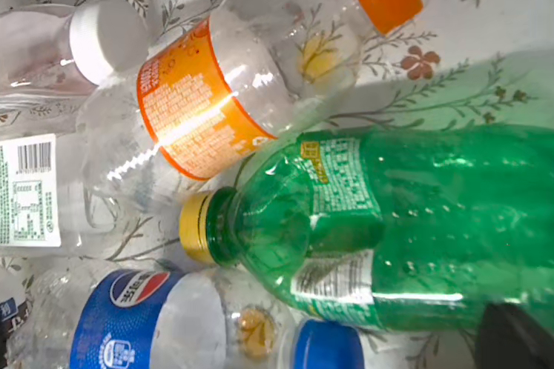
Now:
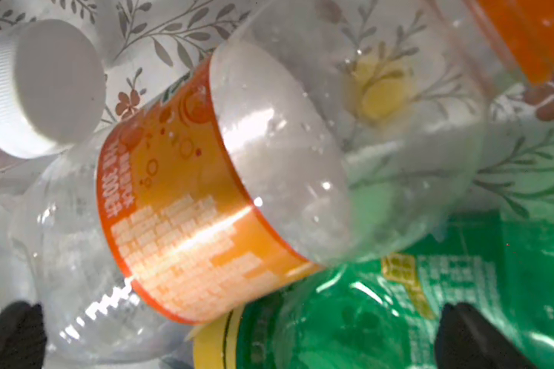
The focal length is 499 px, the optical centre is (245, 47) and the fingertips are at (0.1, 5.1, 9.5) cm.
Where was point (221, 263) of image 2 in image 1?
[211, 132]
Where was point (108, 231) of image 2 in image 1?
[141, 102]
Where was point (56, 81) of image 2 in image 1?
[121, 34]
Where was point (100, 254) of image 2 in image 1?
[134, 128]
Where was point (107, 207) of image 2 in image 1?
[142, 88]
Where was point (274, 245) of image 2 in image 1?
[244, 121]
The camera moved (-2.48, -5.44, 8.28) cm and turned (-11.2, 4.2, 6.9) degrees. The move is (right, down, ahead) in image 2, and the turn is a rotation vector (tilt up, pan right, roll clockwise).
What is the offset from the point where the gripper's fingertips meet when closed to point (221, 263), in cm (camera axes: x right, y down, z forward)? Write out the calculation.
Match in image 1: (211, 132)
Lens distortion: small
With the camera's turn undone = (211, 132) rotated by (11.2, -4.2, -6.9) degrees = (179, 40)
Disparity in y = 40 - 263 = -223 px
Pixels from centre = 40 - 47 = -7 px
Depth = (focal length * move down - pixels from centre * move ahead) / disparity = (499 * (-5.44) - (-7) * 8.28) / (-223) = (-2714.56 - (-57.96)) / (-223) = -2656.6 / (-223) = 11.9 cm
Right of the camera ≈ -0.6 cm
Down from the camera ≈ 4.8 cm
Offset = (right, down, depth) - fingertips = (-0.6, 4.8, 11.9) - (0.1, 5.1, 9.5) = (-0.7, -0.3, 2.4) cm
If I closed now, would that point be between the fingertips? no
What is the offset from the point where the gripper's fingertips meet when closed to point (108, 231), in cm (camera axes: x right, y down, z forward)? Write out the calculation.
Match in image 1: (141, 102)
Lens distortion: small
With the camera's turn undone = (141, 102) rotated by (11.2, -4.2, -6.9) degrees = (104, 19)
Disparity in y = 19 - 231 = -212 px
Pixels from centre = 19 - 47 = -28 px
Depth = (focal length * move down - pixels from centre * move ahead) / disparity = (499 * (-5.44) - (-28) * 8.28) / (-212) = (-2714.56 - (-231.84)) / (-212) = -2482.72 / (-212) = 11.7 cm
Right of the camera ≈ -3.2 cm
Down from the camera ≈ 4.0 cm
Offset = (right, down, depth) - fingertips = (-3.2, 4.0, 11.7) - (0.1, 5.1, 9.5) = (-3.3, -1.1, 2.2) cm
If I closed now, would that point be between the fingertips? no
